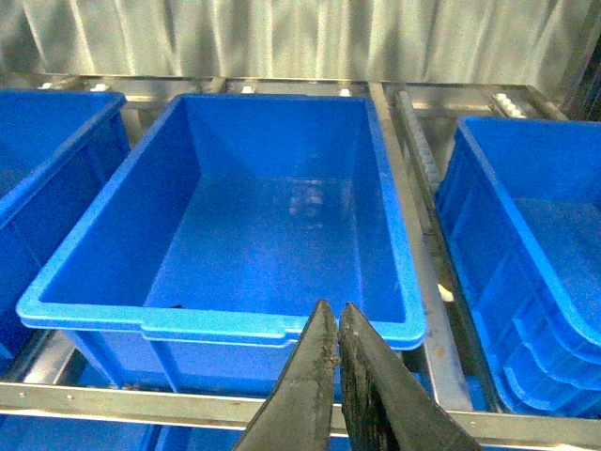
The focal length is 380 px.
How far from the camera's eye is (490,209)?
0.478 meters

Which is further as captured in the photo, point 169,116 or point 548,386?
point 169,116

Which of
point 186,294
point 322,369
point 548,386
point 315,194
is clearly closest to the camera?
point 322,369

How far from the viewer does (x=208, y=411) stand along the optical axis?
1.295 ft

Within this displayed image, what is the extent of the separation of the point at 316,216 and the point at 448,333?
0.322 metres

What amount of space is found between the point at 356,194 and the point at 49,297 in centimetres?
50.1

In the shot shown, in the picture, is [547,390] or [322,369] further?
[547,390]

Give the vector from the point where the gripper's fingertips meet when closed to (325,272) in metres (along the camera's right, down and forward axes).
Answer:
(0.030, 0.042, 0.479)

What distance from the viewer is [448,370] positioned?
15.87 inches

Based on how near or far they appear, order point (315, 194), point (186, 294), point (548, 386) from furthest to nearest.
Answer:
point (315, 194)
point (186, 294)
point (548, 386)

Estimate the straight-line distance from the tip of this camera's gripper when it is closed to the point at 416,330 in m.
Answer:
0.244

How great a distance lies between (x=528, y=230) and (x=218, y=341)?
13.57 inches

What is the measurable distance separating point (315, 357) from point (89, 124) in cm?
64.4

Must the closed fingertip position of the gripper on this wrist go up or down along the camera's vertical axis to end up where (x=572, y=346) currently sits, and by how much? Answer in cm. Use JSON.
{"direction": "down", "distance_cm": 7.7}

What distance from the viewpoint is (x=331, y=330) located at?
0.279ft

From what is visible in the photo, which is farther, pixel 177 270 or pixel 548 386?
pixel 177 270

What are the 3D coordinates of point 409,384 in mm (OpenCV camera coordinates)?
(21, 29, 70)

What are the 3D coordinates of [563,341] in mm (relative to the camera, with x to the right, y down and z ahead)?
(231, 97, 325)

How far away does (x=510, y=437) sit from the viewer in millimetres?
378

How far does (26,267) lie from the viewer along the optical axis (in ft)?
1.500

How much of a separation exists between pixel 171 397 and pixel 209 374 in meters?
0.047

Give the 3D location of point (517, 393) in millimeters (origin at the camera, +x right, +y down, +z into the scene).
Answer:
(223, 166, 380)

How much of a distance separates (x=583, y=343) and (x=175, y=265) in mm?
512

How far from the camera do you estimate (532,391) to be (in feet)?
1.215

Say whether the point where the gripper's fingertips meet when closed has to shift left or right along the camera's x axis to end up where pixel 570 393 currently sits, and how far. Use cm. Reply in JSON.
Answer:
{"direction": "right", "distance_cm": 25.6}

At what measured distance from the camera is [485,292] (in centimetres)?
46.4

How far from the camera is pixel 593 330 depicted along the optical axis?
1.018ft
